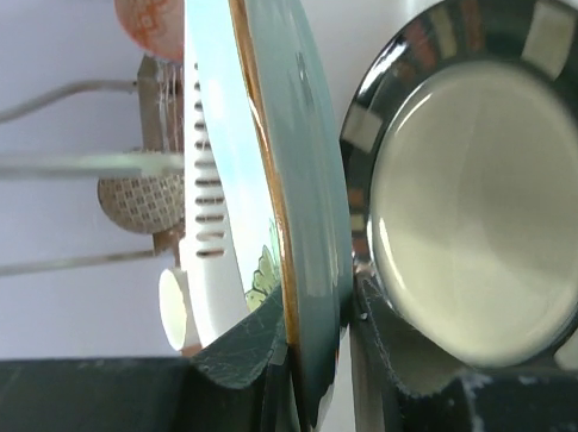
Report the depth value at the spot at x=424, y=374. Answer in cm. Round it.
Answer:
7
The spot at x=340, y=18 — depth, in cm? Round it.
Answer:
30
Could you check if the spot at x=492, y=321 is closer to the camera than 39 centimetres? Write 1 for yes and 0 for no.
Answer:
1
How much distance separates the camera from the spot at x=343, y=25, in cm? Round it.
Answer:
31
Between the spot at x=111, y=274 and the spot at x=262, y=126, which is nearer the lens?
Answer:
spot at x=262, y=126
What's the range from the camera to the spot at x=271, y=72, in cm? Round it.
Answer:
9
